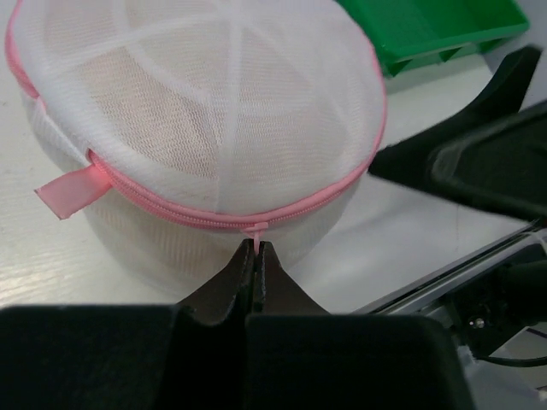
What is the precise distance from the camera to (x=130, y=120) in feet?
0.365

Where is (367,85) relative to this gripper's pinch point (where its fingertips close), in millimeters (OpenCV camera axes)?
(50, -75, 7)

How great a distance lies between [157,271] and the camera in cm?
24.8

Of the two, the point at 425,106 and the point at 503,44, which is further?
the point at 503,44

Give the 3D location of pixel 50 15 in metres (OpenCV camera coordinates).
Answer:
(-0.079, -0.068, 0.118)

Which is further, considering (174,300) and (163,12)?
(174,300)

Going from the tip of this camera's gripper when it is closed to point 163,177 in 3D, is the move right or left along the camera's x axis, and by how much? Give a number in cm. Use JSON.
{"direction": "left", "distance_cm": 3.0}

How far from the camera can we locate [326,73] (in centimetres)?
14.6

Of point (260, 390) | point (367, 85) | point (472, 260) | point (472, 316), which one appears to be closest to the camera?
point (260, 390)

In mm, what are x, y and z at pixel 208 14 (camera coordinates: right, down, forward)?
(-25, -77, 132)

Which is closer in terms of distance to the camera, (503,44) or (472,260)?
(472,260)

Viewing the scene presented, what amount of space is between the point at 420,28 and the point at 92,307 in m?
0.610

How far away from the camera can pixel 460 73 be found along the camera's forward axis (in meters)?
0.520

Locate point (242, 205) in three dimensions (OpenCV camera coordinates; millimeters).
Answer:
(-11, -1, 121)

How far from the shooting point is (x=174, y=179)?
0.112 metres

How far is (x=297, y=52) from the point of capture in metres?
0.142

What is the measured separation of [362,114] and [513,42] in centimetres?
60.4

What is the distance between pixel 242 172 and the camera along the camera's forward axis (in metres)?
0.119

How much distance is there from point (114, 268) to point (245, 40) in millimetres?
183

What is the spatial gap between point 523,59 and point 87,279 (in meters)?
0.307

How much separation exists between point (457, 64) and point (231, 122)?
0.548 meters

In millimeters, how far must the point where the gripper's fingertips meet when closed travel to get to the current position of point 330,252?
178

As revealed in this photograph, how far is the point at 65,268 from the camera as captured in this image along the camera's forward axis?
22.6cm

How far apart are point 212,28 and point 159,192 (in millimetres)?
69

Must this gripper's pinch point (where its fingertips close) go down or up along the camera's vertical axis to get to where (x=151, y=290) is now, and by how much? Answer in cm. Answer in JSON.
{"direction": "down", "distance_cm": 4.3}

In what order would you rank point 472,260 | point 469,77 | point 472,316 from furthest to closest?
point 469,77 > point 472,260 > point 472,316

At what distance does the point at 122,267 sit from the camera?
0.787 ft
